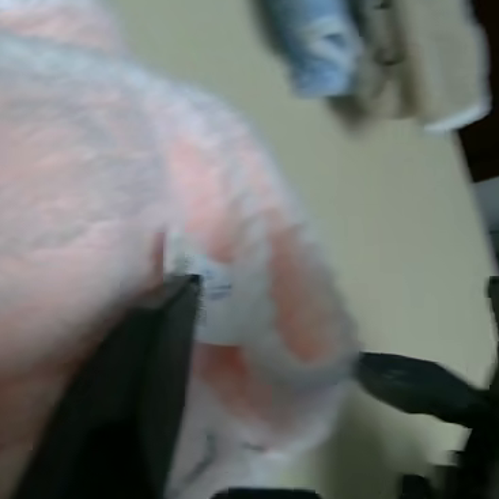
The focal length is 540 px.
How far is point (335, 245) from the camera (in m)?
0.304
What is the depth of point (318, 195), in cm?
29.9
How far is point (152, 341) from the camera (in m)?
0.096
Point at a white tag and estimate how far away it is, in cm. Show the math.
Pixel: (182, 260)
Endpoints: (179, 233), (231, 345)
Size in pixels = √((231 − 179)² + (345 − 233)²) = 123 px
Physical size ≈ 3.1 cm
Distance = focal length × physical size / size in pixels = 540 × 3.1 / 123 = 13.6 cm
